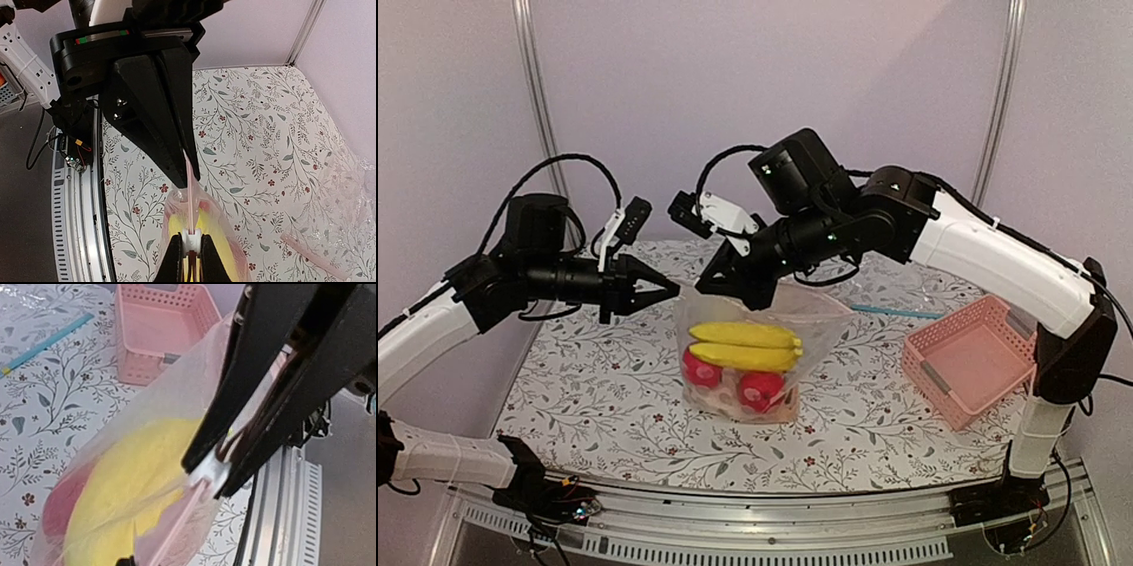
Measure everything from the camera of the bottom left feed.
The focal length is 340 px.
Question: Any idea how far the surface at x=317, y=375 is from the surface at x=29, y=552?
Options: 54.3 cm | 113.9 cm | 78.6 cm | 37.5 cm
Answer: 37.5 cm

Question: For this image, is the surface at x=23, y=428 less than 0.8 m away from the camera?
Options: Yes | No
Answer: Yes

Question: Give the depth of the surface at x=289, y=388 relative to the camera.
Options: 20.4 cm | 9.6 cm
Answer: 9.6 cm

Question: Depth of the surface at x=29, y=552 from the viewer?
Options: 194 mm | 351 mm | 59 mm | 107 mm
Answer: 351 mm

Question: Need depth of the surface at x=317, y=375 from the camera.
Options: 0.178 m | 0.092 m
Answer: 0.092 m

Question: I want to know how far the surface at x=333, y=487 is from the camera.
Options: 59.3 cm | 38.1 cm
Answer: 59.3 cm

